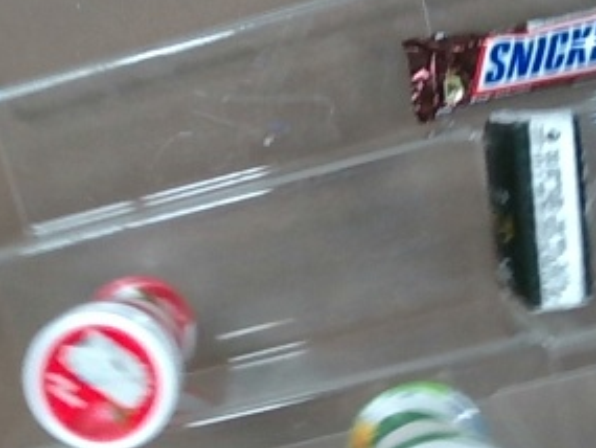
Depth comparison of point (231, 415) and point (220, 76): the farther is point (220, 76).
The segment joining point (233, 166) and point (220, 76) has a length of 2 inches.
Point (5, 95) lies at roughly 18 inches from the camera.
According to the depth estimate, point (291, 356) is 18 inches from the camera.
